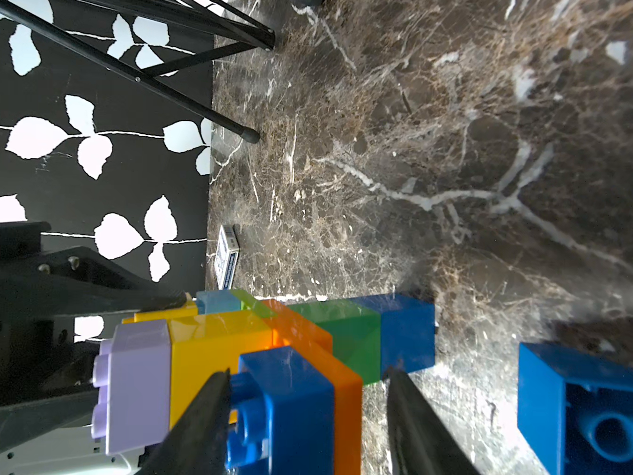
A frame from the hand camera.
If the wrist camera were rolled a half turn about its viewing axis before the shot, which side of the tripod @ (247, 42) would the orange crossbar @ (344, 401) appear on, right or left?
Left.

Pushing the loose blue lego brick @ (597, 417) from its left side in the image, would it travel toward the middle or the edge of the photo?
The edge.

Splitting the image down the middle, would the right piece hold more or less of the loose blue lego brick @ (597, 417) than the left piece?
More.

With +z pointing forward from the camera, does the orange crossbar @ (344, 401) have the greater z coordinate compared with the tripod @ (247, 42)?
No.

Which horizontal direction in the image must a gripper holding the orange crossbar @ (344, 401) go to deliver it to the tripod @ (247, 42), left or right?
Left.

If the picture were mirrored top-to-bottom, would the tripod @ (247, 42) then sit nearer the top edge than the loose blue lego brick @ (597, 417)?
No.

